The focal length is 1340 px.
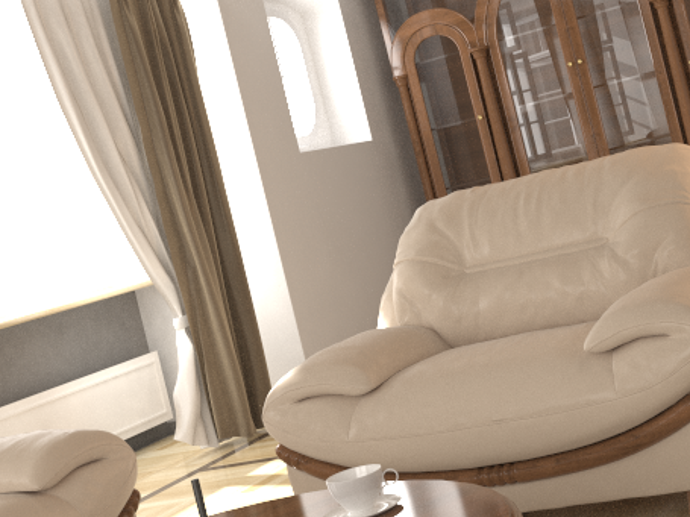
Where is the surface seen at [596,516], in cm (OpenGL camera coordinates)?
(66, -67, -352)

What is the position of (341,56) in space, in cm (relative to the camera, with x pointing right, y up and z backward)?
(-2, 115, -769)

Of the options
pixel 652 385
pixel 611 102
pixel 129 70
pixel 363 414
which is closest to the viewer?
pixel 652 385

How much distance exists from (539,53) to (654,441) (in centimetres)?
443

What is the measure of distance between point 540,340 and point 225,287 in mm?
3149

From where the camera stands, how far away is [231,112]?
666 centimetres

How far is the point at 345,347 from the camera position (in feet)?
12.4

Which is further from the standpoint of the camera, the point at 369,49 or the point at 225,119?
the point at 369,49

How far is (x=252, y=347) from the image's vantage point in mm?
6442

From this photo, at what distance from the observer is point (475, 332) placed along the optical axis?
397 centimetres

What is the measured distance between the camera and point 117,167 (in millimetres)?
6004

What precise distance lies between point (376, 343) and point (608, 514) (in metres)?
0.79

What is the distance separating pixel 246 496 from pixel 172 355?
7.02 feet

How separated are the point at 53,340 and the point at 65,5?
1.60m

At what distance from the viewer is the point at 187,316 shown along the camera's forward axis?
614 centimetres

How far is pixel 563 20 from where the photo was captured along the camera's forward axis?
285 inches

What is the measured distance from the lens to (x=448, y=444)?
136 inches

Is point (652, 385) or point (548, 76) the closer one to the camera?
point (652, 385)

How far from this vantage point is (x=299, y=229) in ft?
22.5

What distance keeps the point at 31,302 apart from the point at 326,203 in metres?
1.55

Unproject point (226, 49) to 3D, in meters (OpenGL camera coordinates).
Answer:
(-0.58, 1.02, -6.62)

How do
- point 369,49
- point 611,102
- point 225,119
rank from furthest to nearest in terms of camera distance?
point 369,49 > point 611,102 > point 225,119

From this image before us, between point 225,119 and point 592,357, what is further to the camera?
point 225,119
